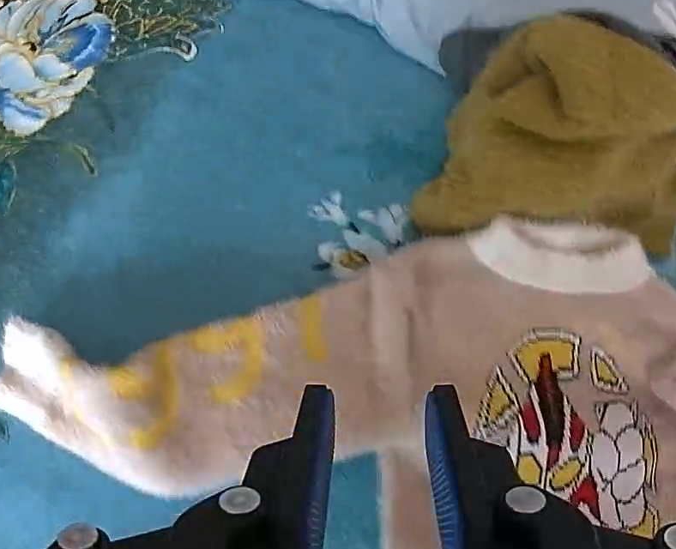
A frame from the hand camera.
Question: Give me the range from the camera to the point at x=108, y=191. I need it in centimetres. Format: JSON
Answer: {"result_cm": 42.6}

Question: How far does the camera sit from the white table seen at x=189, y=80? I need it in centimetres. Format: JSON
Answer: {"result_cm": null}

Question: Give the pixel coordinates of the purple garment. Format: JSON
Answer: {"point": null}

